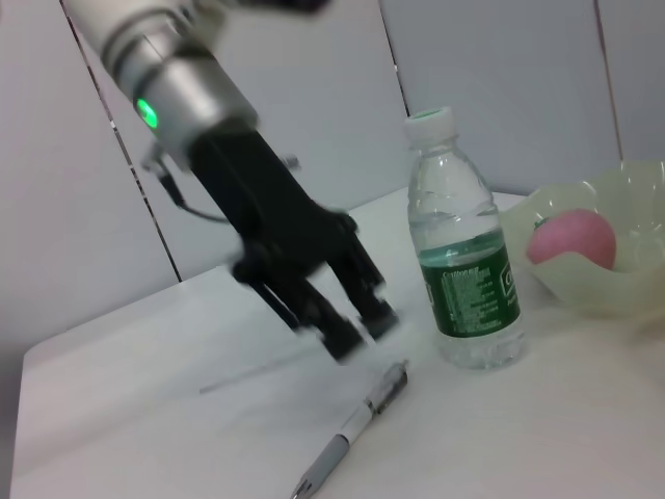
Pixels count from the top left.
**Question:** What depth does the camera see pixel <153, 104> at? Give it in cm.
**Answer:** About 36.0 cm.

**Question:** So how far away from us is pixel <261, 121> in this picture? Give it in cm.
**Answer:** I'd estimate 86.3 cm.

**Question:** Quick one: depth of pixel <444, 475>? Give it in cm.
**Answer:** 35.0 cm from the camera.

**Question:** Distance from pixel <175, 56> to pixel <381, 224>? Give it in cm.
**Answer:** ~49.9 cm

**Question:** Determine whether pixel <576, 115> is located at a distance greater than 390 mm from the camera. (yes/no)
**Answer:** yes

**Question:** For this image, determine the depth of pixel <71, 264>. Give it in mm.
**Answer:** I'd say 800 mm.

